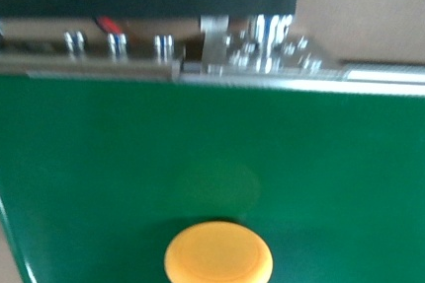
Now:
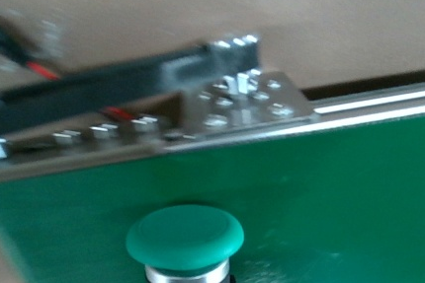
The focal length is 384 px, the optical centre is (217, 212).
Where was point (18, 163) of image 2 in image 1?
[11, 55]
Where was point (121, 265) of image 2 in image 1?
[103, 199]
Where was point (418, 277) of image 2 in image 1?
[403, 273]
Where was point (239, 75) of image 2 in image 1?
[273, 20]
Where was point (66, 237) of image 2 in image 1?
[51, 154]
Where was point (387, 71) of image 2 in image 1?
[415, 61]
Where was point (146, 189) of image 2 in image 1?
[150, 118]
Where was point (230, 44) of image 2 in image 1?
out of view
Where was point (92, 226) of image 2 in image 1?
[81, 147]
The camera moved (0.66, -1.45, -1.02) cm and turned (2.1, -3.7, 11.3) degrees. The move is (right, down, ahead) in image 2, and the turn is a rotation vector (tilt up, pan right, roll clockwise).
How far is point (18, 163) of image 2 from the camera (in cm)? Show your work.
Match in image 1: (11, 55)
Lens distortion: small
With the camera's turn undone = (11, 55) rotated by (-2.1, 3.7, -11.3) degrees = (20, 115)
Shift in y = 115 - 163 = -48 px
Pixels from centre = 115 - 212 = -97 px
Depth = (focal length * move down - pixels from centre * move ahead) / shift = (384 * (-1.45) - (-97) * (-1.02)) / (-48) = (-556.8 - 98.94) / (-48) = -655.74 / (-48) = 13.7 cm
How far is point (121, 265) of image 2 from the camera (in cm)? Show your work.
Match in image 1: (103, 199)
Lens distortion: small
With the camera's turn undone = (103, 199) rotated by (-2.1, 3.7, -11.3) degrees = (130, 233)
Shift in y = 233 - 265 = -32 px
Pixels from centre = 233 - 212 = 21 px
Depth = (focal length * move down - pixels from centre * move ahead) / shift = (384 * (-1.45) - 21 * (-1.02)) / (-32) = (-556.8 - (-21.42)) / (-32) = -535.38 / (-32) = 16.7 cm
